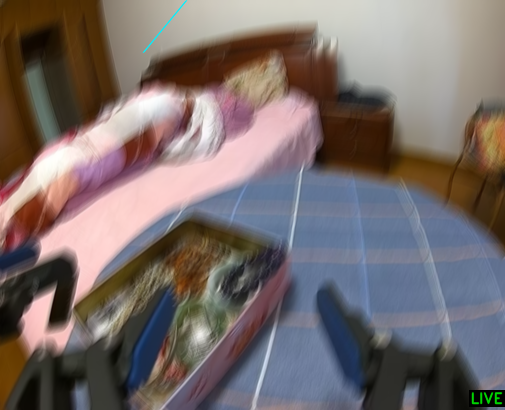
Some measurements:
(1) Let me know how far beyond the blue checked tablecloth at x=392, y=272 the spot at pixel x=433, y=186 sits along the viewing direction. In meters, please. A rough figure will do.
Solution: 1.18 meters farther.
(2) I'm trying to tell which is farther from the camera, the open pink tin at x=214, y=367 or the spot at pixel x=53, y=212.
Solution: It's the spot at pixel x=53, y=212.
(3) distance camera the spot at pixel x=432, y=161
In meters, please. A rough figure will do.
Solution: It's about 1.68 meters away.
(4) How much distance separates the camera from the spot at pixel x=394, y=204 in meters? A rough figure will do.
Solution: Looks like 0.34 meters.
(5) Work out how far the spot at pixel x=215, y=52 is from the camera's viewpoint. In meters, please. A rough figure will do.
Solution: Approximately 1.88 meters.
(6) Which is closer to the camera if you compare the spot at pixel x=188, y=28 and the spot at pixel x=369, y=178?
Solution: Closer: the spot at pixel x=369, y=178
